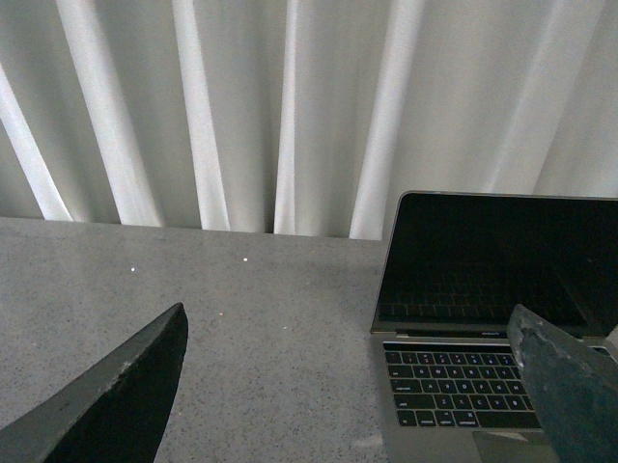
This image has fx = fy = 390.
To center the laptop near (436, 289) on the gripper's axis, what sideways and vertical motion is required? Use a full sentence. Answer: It's 13.1 cm right and 18.9 cm down in the gripper's frame.
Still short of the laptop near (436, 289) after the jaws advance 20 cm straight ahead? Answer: yes
